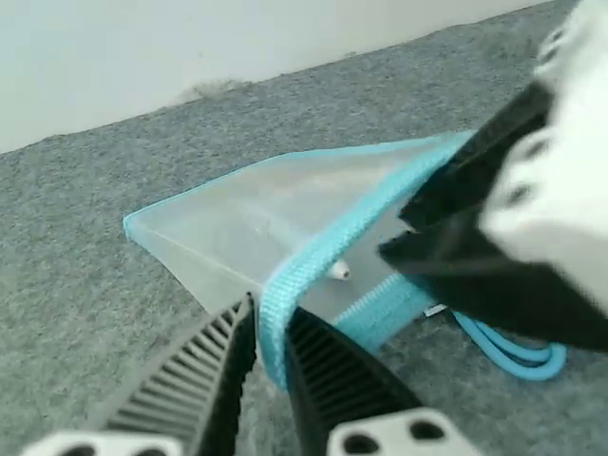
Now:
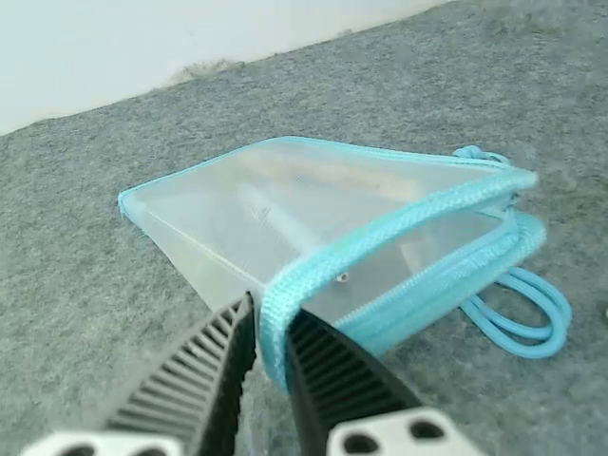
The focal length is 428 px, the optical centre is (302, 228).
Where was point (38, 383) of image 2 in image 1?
[46, 396]
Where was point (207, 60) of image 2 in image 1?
[215, 79]
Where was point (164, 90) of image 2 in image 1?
[173, 108]
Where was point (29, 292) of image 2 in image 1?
[39, 305]
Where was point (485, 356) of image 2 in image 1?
[485, 376]
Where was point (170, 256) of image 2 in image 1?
[175, 273]
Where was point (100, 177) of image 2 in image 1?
[109, 192]
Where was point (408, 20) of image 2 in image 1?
[411, 43]
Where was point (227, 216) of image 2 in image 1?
[234, 233]
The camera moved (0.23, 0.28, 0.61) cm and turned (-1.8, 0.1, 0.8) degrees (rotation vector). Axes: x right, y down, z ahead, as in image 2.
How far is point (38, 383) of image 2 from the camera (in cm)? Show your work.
In image 1: (46, 396)
Lens distortion: small
Corrected for the turn = (46, 396) rotated by (1.8, -0.1, -0.8) degrees = (50, 384)
Disparity in x = 50 − 38 = 12 px
Pixels from centre = 50 − 302 = -252 px
Depth = (focal length × move right − pixels from centre × move ahead) ÷ disparity = (428 × 0.23 − (-252) × 0.61) ÷ 12 = (98.44 − (-153.72)) ÷ 12 = 252.16 ÷ 12 = 21.0 cm
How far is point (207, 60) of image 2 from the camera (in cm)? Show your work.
In image 1: (215, 79)
Lens distortion: small
Corrected for the turn = (215, 79) rotated by (1.8, -0.1, -0.8) degrees = (211, 65)
Disparity in y = 65 − 60 = 5 px, too small to triangulate
Estimated depth ≈ 40.7 cm
